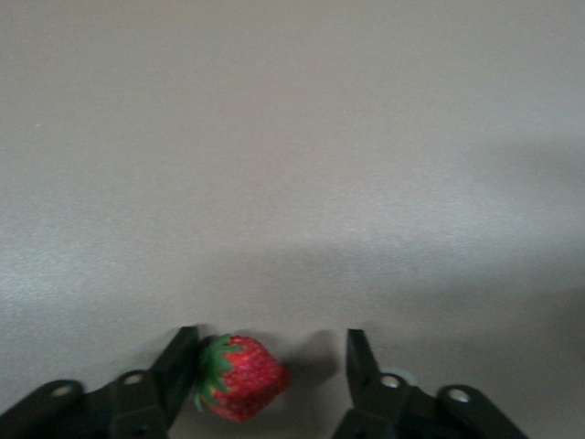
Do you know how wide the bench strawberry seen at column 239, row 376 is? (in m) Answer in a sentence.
Measured across, the bench strawberry seen at column 239, row 376 comes to 0.04 meters.
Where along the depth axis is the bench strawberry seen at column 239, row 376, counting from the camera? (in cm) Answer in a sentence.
The camera is separated from the bench strawberry seen at column 239, row 376 by 13 centimeters.
